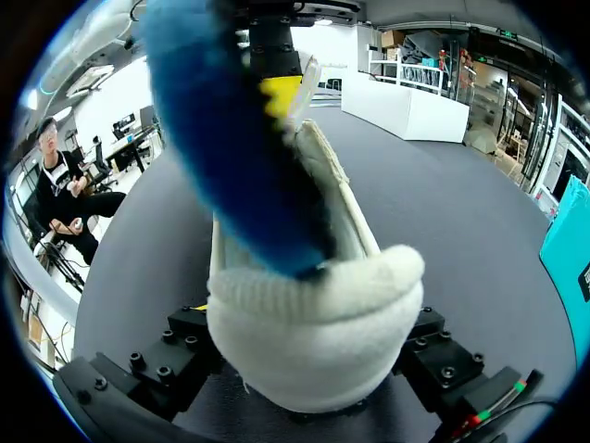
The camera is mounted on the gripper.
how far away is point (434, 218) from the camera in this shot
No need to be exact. The depth is 20 centimetres.
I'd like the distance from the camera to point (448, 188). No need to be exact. 24 centimetres, roughly.
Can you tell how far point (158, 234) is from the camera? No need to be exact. Around 21 centimetres.
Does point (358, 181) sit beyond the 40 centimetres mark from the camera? no
